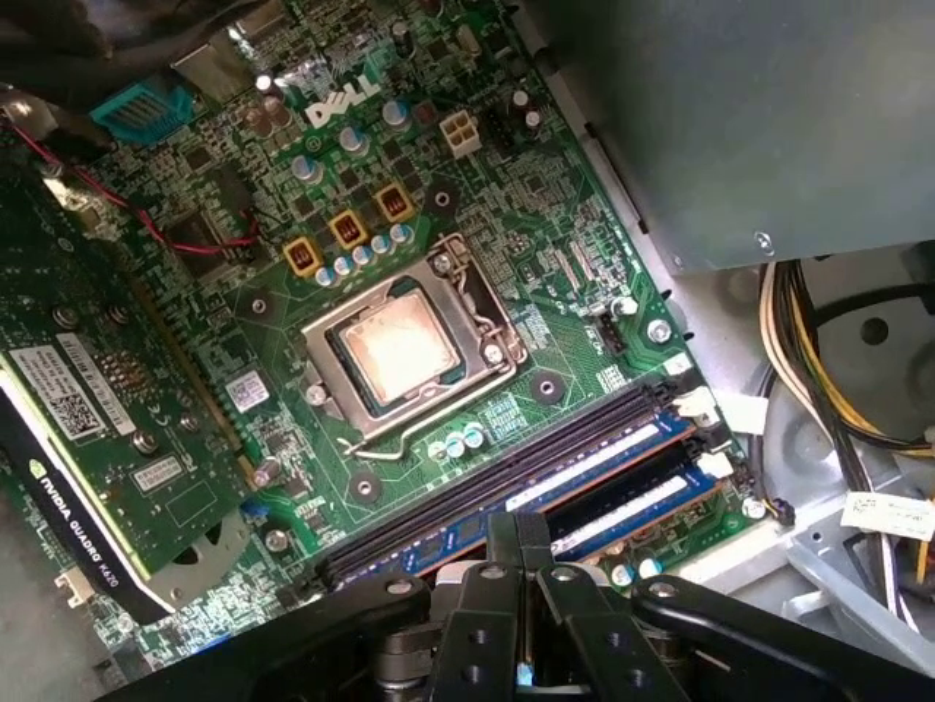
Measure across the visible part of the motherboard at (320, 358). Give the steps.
Actual span ≈ 24.3 cm
Endpoints: (22, 508), (614, 212)
Span in the image = sqrt((614 - 22)^2 + (508 - 212)^2) = 662 px
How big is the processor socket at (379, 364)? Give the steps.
Actual span ≈ 7.3 cm
Endpoints: (317, 402), (496, 296)
Span in the image = sqrt((496 - 317)^2 + (402 - 296)^2) = 208 px
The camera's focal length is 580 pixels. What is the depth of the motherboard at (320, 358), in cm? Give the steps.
Depth = focal length * actual span / span in the image = 580 * 24.3 / 662 = 21.3 cm
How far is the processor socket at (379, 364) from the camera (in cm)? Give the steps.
Depth = focal length * actual span / span in the image = 580 * 7.3 / 208 = 20.4 cm
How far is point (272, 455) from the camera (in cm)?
21.0
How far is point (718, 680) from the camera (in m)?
0.095
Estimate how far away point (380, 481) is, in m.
0.209
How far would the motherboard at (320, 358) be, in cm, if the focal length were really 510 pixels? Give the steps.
Depth = focal length * actual span / span in the image = 510 * 24.3 / 662 = 18.7 cm
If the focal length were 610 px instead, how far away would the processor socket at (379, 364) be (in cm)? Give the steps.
Depth = focal length * actual span / span in the image = 610 * 7.3 / 208 = 21.4 cm
